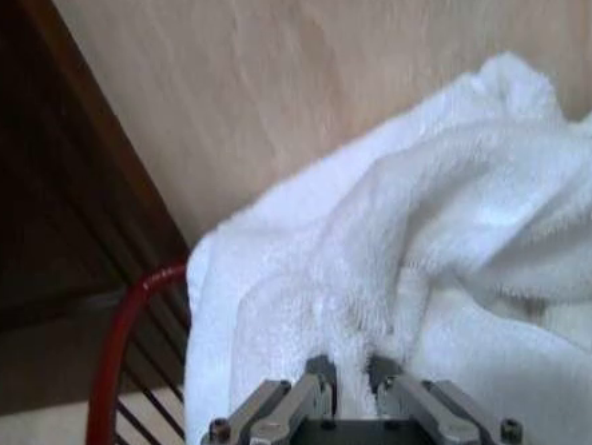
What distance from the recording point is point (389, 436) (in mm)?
135

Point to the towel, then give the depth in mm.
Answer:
[457, 249], 200 mm

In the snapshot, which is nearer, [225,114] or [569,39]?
[569,39]

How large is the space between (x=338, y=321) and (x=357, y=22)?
0.133 meters

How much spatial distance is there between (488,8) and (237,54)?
5.81 inches

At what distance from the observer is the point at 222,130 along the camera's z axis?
0.982 feet

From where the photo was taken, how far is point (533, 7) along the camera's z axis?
0.231m

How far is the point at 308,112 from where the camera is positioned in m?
0.282

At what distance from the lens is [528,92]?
0.784 ft

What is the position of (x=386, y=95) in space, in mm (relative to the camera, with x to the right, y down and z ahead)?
(58, -60, 269)

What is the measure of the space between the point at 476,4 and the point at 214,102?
16.6cm

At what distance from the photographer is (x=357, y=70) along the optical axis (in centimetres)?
26.3

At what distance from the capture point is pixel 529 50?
24.3 centimetres

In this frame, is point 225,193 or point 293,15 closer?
point 293,15

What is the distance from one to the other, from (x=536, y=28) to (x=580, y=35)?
2.5 cm

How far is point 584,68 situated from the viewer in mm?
244

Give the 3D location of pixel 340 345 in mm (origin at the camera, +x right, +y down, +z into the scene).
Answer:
(21, 42, 194)

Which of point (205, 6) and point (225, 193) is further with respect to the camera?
point (225, 193)
